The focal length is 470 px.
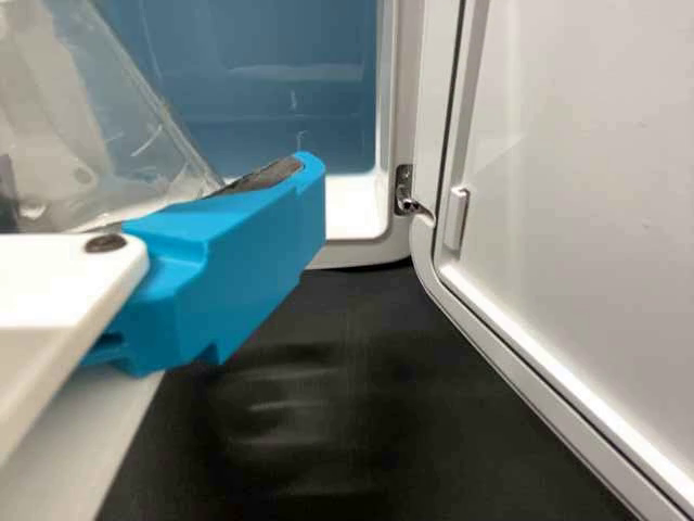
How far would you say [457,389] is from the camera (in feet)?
0.79

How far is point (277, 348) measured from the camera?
0.881 feet

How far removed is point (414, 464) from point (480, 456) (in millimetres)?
30

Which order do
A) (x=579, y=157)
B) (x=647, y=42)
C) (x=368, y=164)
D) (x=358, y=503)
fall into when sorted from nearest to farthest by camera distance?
(x=647, y=42) < (x=579, y=157) < (x=358, y=503) < (x=368, y=164)

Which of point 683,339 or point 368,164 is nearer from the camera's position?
point 683,339

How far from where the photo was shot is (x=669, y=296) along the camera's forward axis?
15.3 cm

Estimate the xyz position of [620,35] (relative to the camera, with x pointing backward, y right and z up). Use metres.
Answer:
(-0.145, 0.085, 0.069)

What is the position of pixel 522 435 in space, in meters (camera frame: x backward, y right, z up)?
(-0.220, 0.083, -0.081)

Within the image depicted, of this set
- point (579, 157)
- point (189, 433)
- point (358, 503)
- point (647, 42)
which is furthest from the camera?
point (189, 433)

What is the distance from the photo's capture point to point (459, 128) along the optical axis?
0.719 ft

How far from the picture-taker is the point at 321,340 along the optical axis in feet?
0.89

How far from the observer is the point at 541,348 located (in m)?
0.21

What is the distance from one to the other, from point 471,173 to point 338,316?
115mm

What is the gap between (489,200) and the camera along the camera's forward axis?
0.22m

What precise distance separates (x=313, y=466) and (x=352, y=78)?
0.915 ft

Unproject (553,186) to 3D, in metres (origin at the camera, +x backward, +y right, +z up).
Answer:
(-0.185, 0.082, 0.029)

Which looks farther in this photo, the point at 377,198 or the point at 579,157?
the point at 377,198

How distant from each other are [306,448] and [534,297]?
124 mm

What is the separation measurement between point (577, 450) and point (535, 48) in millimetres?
168

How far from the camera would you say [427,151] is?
0.25 metres

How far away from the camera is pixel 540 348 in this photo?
214mm

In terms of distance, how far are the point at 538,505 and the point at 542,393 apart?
0.05 meters
